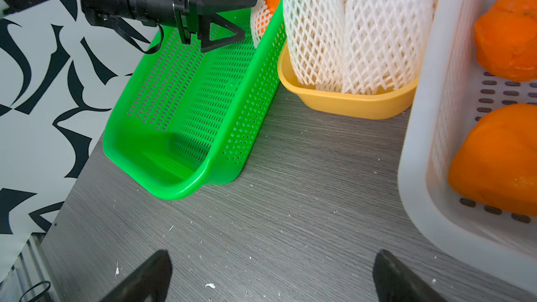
If a crop mistakenly cut the part of the yellow tub at pixel (379, 106) out of the photo, which half was kept, right or left?
1: right 2: left
Answer:
2: left
Starting at the middle of the photo, does the path to the orange at pixel (519, 164) head towards or away from the right border?
1: towards 2: away from
Answer:
1: towards
Starting from the middle of the photo, should the arm slide left or right to avoid the yellow tub at pixel (379, 106)?
1: right 2: left
Answer:
2: left
